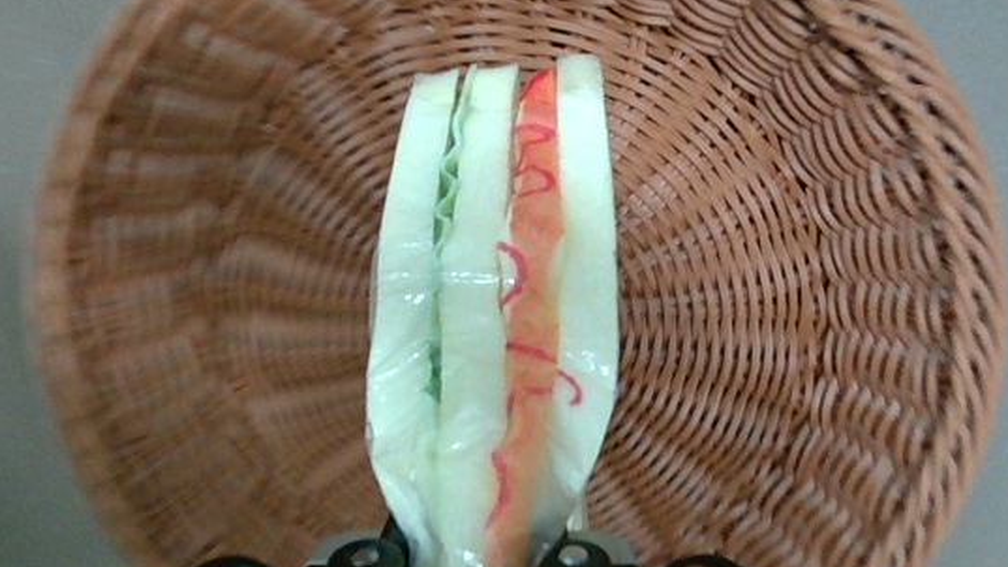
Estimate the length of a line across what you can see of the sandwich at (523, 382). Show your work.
Physical size ≈ 5.3 cm
Edge pixels: (366, 382), (616, 382)
Size in the image = 616 - 366 = 250 px
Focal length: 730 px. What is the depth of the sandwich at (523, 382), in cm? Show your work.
Depth = focal length * physical size / size in the image = 730 * 5.3 / 250 = 15.5 cm
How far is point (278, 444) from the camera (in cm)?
27.5
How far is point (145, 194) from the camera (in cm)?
23.4
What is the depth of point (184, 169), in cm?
24.0
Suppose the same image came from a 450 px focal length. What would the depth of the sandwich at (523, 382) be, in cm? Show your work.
Depth = focal length * physical size / size in the image = 450 * 5.3 / 250 = 9.5 cm
